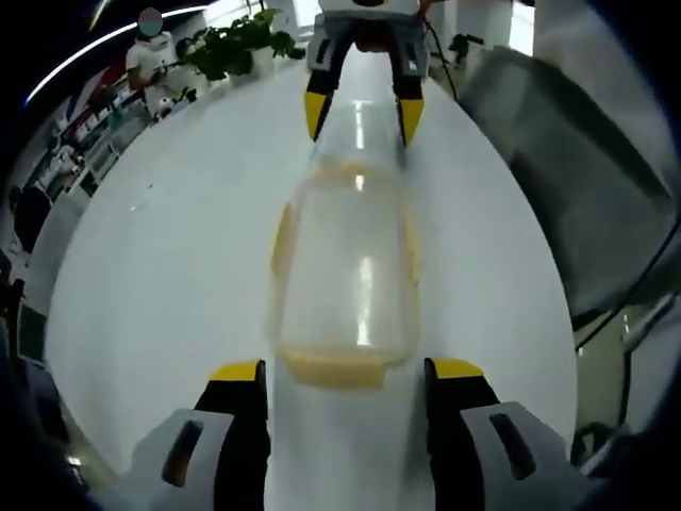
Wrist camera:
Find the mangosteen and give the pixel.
No mangosteen in this image
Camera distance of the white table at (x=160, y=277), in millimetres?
193 mm
